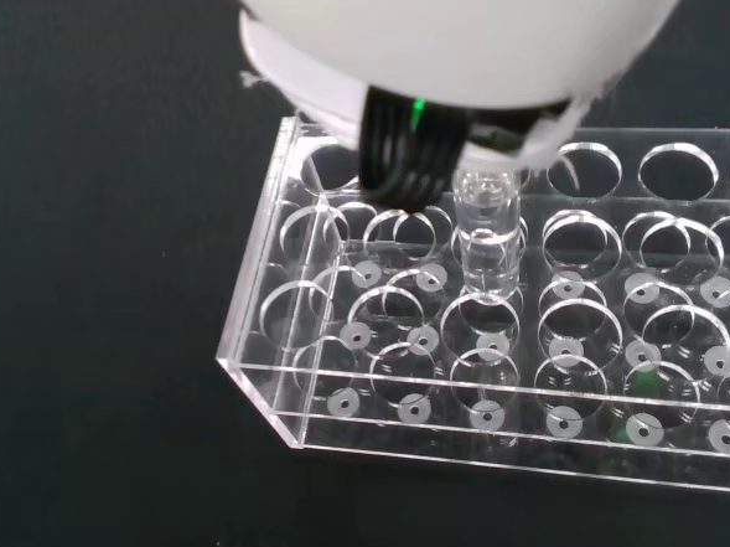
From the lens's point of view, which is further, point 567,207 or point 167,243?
point 167,243

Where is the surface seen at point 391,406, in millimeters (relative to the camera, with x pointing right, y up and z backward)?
(9, -44, -248)

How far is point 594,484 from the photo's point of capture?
0.229 metres

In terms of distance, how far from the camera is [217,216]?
305 millimetres

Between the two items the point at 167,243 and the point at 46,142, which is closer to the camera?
the point at 167,243

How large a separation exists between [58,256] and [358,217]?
0.407 ft

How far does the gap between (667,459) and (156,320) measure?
0.182 meters

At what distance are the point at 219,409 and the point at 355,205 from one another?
0.087 meters

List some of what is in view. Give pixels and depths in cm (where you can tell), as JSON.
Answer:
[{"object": "test tube", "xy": [486, 233]}, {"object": "rack", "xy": [392, 344], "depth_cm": 25.8}]

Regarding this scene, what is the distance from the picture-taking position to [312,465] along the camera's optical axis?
247 millimetres

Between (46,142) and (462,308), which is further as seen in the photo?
(46,142)

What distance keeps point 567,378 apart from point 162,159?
0.190 meters

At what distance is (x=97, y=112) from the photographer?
34.5 centimetres

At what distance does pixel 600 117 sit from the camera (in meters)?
0.298

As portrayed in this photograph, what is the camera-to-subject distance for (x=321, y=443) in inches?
9.81

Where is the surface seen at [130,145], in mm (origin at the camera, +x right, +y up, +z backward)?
(-101, 55, -331)

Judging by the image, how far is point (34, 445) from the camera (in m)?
0.267

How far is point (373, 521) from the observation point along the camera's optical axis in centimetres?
23.5
